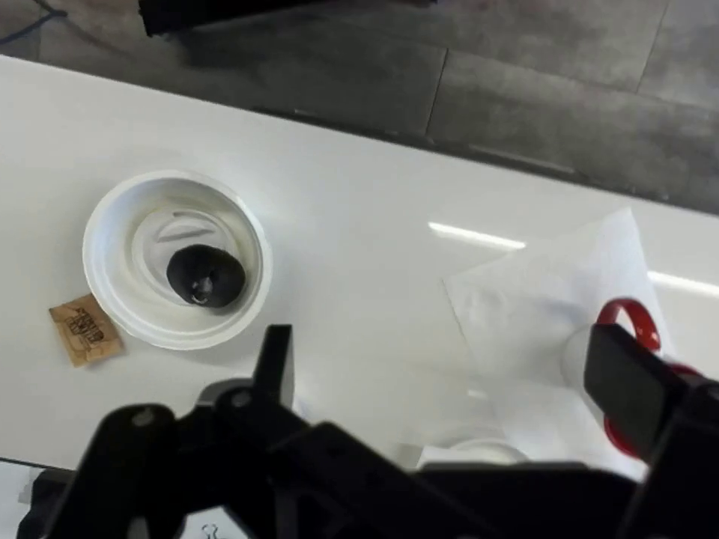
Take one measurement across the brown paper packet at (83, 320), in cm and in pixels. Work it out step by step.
True size ≈ 6.1 cm
Edges: (74, 300), (100, 359)
Apparent size = √((100 − 74)² + (359 − 300)²) = 64 px
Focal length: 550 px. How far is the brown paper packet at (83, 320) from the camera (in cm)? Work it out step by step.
Depth = focal length × true size / apparent size = 550 × 6.1 / 64 = 52.4 cm
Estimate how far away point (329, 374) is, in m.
0.54
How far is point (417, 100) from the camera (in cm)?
129.5
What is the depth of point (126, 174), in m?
0.49
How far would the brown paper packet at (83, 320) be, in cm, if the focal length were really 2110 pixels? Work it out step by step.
Depth = focal length × true size / apparent size = 2110 × 6.1 / 64 = 201.1 cm
